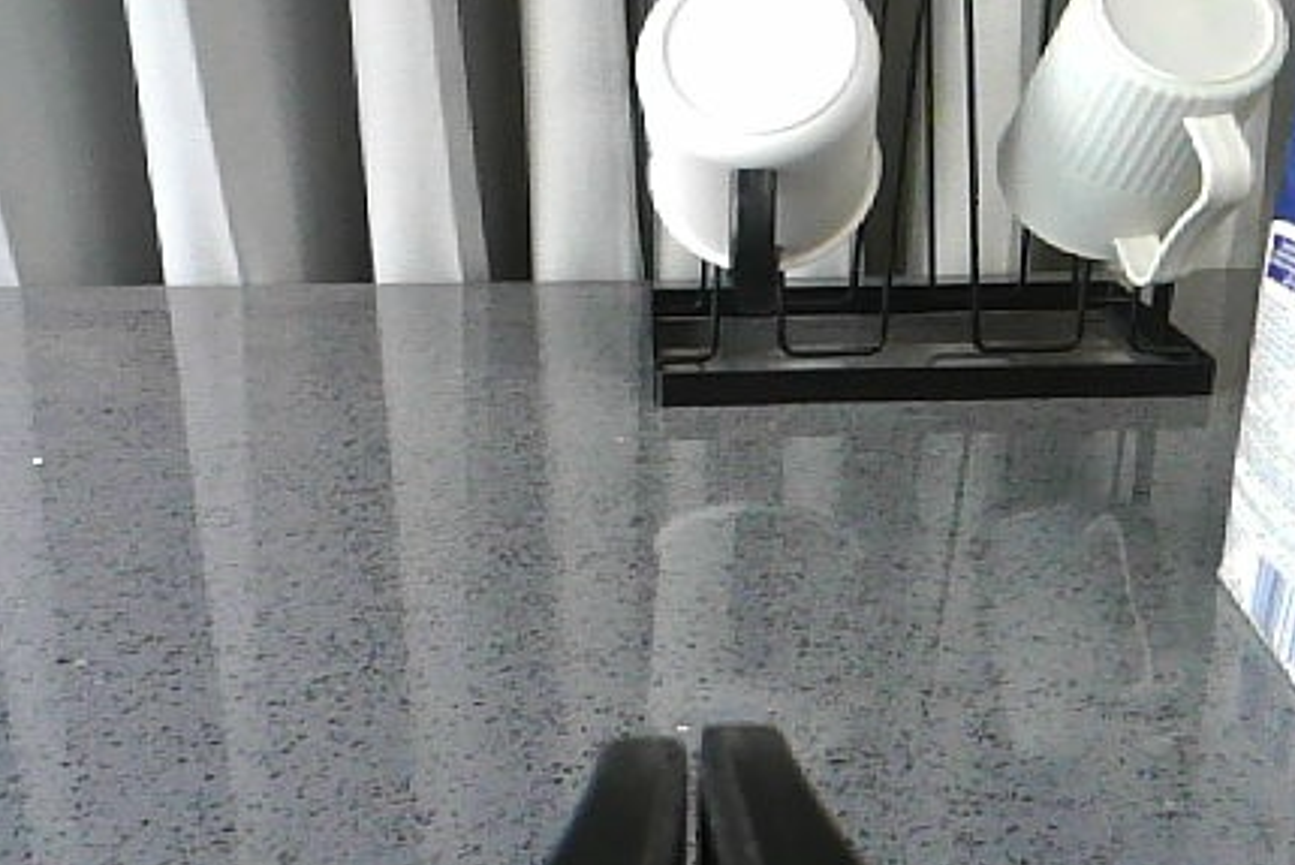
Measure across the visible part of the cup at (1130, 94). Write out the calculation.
Physical size ~ 8.3 cm
Edge pixels: (1045, 53), (1249, 151)
Size in the image = sqrt((1249 - 1045)**2 + (151 - 53)**2) = 226 px
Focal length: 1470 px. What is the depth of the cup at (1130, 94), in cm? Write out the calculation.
Depth = focal length * physical size / size in the image = 1470 * 8.3 / 226 = 54.0 cm
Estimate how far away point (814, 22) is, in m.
0.514
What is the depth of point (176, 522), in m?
0.482
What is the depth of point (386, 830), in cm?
32.6
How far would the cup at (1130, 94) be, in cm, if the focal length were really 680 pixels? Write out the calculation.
Depth = focal length * physical size / size in the image = 680 * 8.3 / 226 = 25.0 cm
